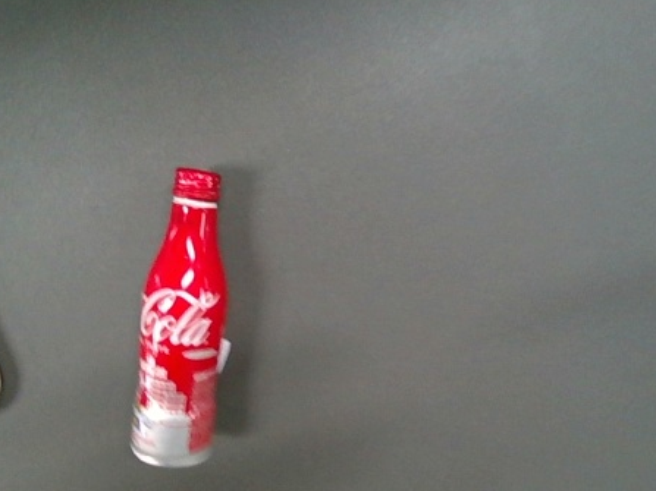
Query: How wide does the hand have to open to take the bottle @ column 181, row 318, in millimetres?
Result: 51 millimetres
